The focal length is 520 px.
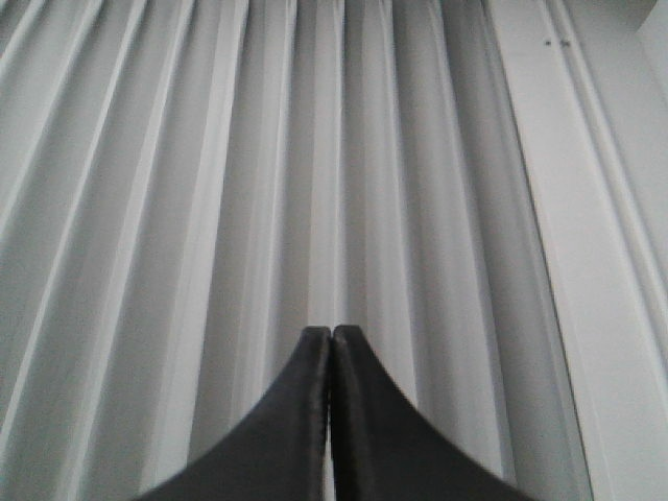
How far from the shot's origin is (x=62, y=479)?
31.66 inches

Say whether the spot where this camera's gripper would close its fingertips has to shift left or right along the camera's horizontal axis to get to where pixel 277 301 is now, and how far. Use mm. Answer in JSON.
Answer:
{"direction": "left", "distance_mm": 106}

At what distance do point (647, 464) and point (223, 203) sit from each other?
884 millimetres

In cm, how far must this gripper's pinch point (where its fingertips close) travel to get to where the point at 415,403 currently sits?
81.5

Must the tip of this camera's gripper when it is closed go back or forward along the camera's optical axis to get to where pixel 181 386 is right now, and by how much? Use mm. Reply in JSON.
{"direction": "forward", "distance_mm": 758}

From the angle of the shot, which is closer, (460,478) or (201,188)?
(460,478)

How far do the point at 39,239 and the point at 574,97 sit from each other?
3.830ft

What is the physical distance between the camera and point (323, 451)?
7.2 cm

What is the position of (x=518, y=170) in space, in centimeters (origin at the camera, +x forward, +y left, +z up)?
(115.1, -40.9, 14.1)

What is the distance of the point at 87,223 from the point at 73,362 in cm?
28.4

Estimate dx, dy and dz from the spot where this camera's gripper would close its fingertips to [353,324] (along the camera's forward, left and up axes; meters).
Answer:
(0.841, -0.037, -0.137)

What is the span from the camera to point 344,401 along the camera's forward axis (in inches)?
3.48

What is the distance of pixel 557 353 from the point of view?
0.949 meters

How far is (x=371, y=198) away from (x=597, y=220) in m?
0.449

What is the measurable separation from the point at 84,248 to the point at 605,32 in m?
1.322

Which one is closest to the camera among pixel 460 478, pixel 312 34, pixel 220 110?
pixel 460 478

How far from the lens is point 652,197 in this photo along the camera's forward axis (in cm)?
103.5

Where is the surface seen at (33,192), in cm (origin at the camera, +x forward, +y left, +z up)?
(105.6, 60.5, 8.5)

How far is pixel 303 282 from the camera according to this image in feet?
3.293

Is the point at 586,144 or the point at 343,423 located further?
the point at 586,144

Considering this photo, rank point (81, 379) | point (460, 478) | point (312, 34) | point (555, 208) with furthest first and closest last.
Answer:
point (312, 34) > point (555, 208) > point (81, 379) > point (460, 478)

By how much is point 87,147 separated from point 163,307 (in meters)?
0.433

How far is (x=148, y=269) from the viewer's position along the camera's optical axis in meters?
1.002

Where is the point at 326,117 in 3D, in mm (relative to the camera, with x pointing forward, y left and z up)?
(1205, 17, 273)

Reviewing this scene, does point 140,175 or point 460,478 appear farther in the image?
point 140,175

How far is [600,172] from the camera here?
1.057 meters

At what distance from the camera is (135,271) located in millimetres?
979
